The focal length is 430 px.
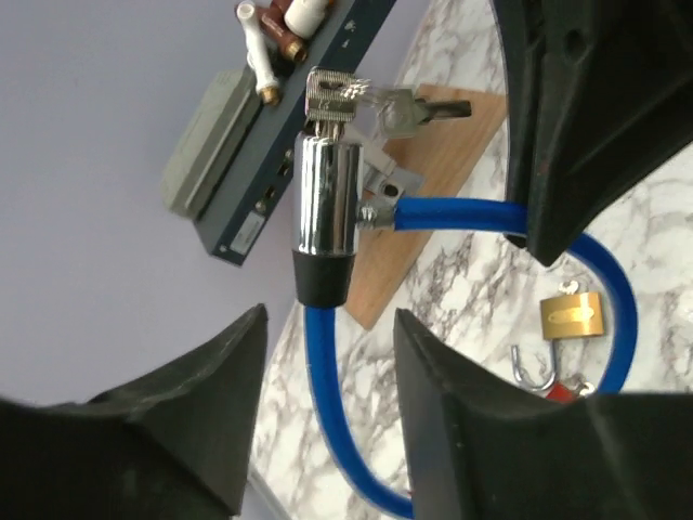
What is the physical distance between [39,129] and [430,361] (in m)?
0.686

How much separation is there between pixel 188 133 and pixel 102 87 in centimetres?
15.7

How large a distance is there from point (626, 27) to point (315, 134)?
0.345ft

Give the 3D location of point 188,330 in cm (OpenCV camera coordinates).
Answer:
(-29.3, 12.0, 77.1)

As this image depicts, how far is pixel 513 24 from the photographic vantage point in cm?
15.0

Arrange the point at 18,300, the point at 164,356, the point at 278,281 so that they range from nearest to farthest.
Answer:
the point at 18,300, the point at 164,356, the point at 278,281

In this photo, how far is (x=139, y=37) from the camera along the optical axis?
2.009 ft

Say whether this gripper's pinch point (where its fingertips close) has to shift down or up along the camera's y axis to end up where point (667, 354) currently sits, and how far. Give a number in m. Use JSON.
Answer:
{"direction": "down", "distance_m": 0.073}

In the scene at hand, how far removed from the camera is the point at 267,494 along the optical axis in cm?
7.0

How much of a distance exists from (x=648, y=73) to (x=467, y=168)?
1.815 ft

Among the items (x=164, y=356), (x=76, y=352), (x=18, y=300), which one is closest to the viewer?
(x=18, y=300)

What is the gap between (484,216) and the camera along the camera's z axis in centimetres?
16.7

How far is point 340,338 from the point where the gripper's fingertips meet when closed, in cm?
62.2

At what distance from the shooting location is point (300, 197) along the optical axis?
0.487 ft

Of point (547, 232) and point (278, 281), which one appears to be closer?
point (547, 232)

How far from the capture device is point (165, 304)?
2.406ft

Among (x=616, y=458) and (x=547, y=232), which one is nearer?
(x=616, y=458)

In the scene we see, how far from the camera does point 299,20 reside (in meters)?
0.475

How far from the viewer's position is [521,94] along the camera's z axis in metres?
0.157

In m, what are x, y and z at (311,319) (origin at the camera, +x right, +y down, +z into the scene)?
(-0.015, 0.021, 0.163)

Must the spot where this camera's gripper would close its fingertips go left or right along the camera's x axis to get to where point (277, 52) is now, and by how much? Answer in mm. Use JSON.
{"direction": "left", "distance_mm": 78}

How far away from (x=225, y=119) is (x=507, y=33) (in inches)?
17.04

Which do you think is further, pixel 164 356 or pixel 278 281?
pixel 278 281

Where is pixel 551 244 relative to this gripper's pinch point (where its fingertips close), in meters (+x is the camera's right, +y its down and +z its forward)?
(0.089, -0.027, 0.023)

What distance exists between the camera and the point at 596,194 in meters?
0.166

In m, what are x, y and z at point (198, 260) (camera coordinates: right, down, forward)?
(-0.267, -0.008, 0.750)

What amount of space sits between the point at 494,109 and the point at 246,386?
70.3cm
